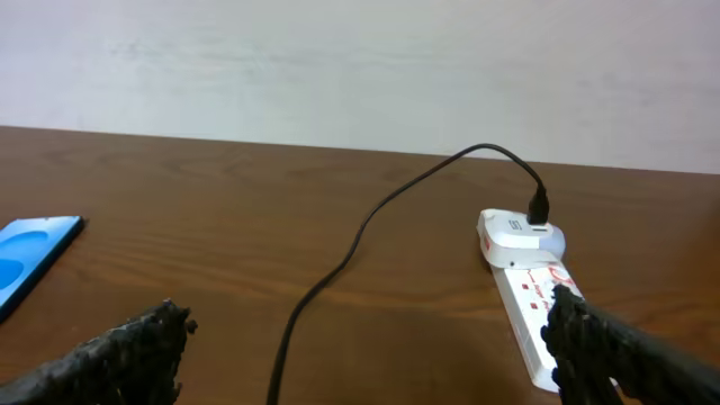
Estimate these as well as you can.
the phone at (36, 237) lateral side: Left.
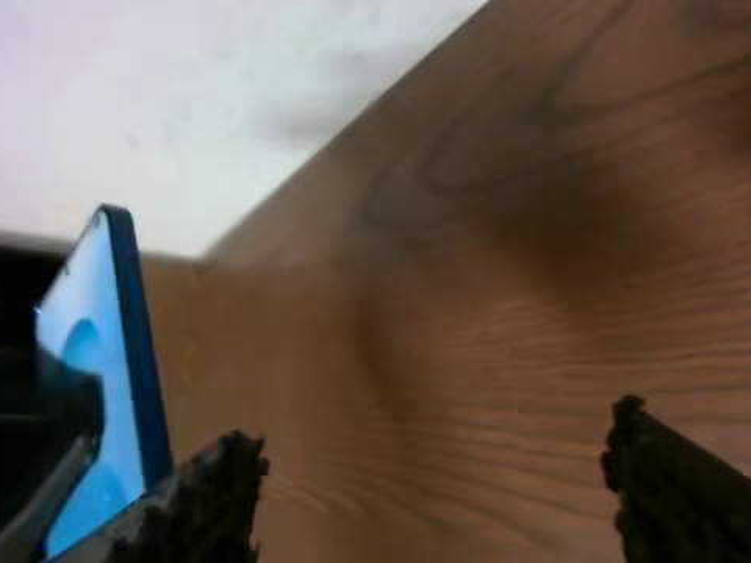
the phone at (93, 322) lateral side: Left.
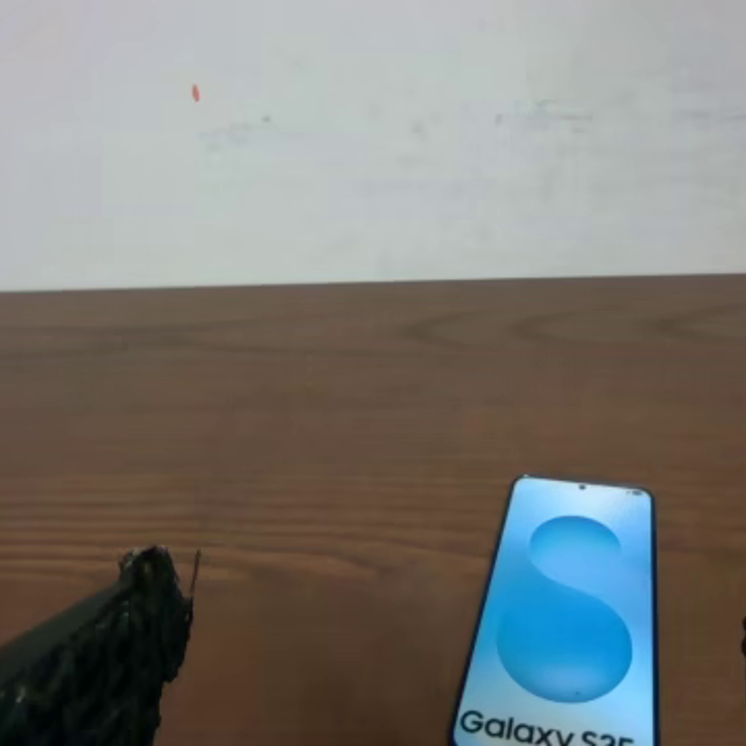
the phone at (558, 691) lateral side: Right.
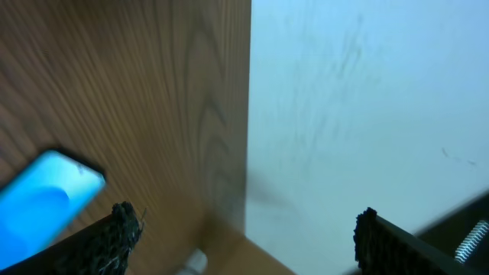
the phone at (48, 194) lateral side: Left.
